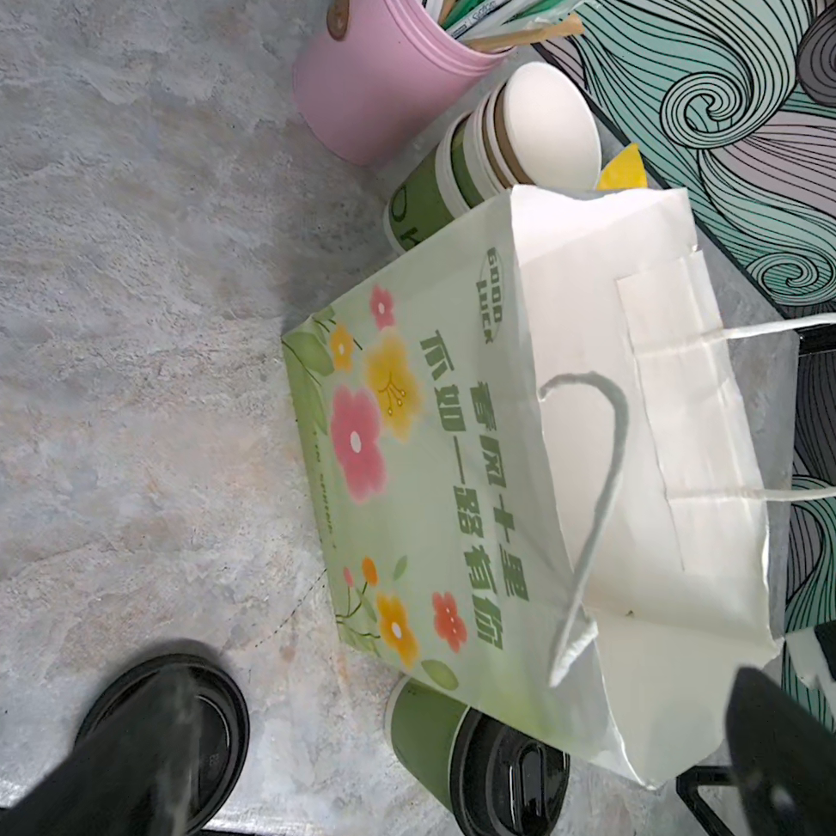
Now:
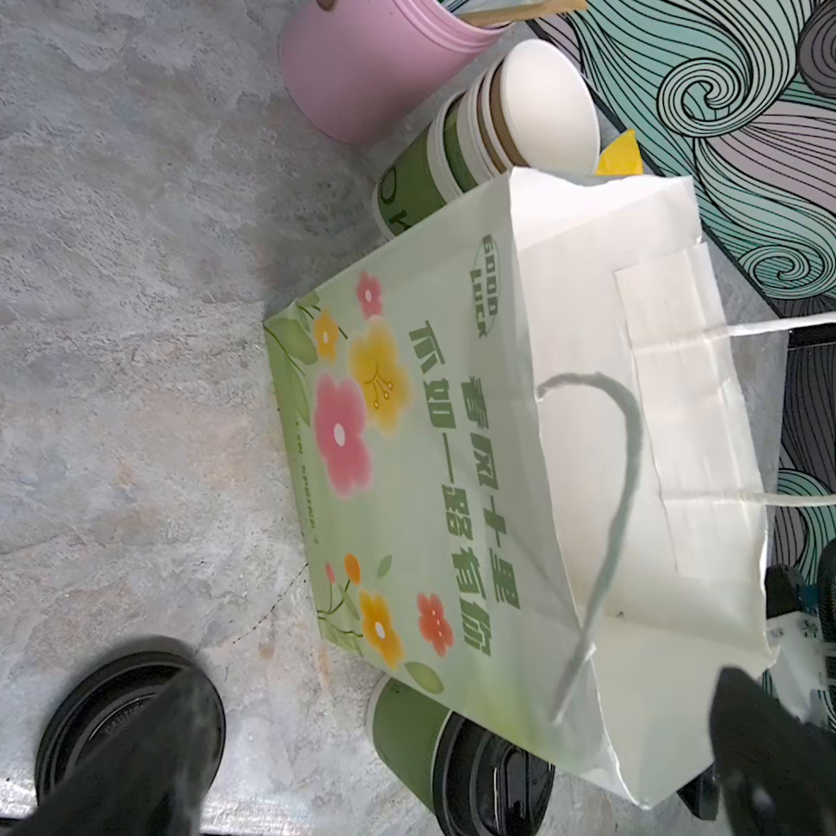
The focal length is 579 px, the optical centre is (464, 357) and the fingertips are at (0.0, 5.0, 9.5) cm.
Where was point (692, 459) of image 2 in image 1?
[695, 459]
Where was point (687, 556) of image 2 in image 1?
[693, 553]
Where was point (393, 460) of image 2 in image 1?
[406, 465]
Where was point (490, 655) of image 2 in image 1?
[502, 649]
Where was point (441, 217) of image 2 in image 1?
[447, 233]
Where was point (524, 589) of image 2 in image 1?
[532, 582]
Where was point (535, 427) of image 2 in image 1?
[538, 427]
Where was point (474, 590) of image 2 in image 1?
[486, 586]
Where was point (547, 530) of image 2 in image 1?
[552, 524]
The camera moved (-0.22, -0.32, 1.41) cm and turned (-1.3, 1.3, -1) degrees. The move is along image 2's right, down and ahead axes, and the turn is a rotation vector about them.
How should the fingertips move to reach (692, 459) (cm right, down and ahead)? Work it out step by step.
In image 1: (695, 459)
Lens distortion: small
Corrected for the turn = (695, 459) rotated by (1.3, -1.3, 1) degrees = (677, 449)
Disparity in x = 677 − 692 = -15 px
Pixels from centre = 677 − 464 = 213 px
Depth = (focal length × move right − pixels from centre × move ahead) / disparity = (579 × (-0.22) − 213 × 1.41) / (-15) = (-127.38 − 300.33) / (-15) = -427.71 / (-15) = 28.5 cm
Right of the camera ≈ 11.3 cm
Down from the camera ≈ 4.7 cm
Offset = (right, down, depth) − fingertips = (11.3, 4.7, 28.5) − (0.0, 5.0, 9.5) = (11.3, -0.3, 19.0) cm
If I closed now, would that point be between the fingertips? no
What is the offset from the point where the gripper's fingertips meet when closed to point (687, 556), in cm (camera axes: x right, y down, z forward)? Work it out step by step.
In image 1: (693, 553)
Lens distortion: small
Corrected for the turn = (693, 553) rotated by (1.3, -1.3, 1) degrees = (673, 541)
Disparity in y = 541 − 556 = -15 px
Pixels from centre = 541 − 357 = 184 px
Depth = (focal length × move down − pixels from centre × move ahead) / disparity = (579 × (-0.32) − 184 × 1.41) / (-15) = (-185.28 − 259.44) / (-15) = -444.72 / (-15) = 29.6 cm
Right of the camera ≈ 11.5 cm
Down from the camera ≈ 9.5 cm
Offset = (right, down, depth) − fingertips = (11.5, 9.5, 29.6) − (0.0, 5.0, 9.5) = (11.5, 4.5, 20.1) cm
If I closed now, would that point be between the fingertips? no
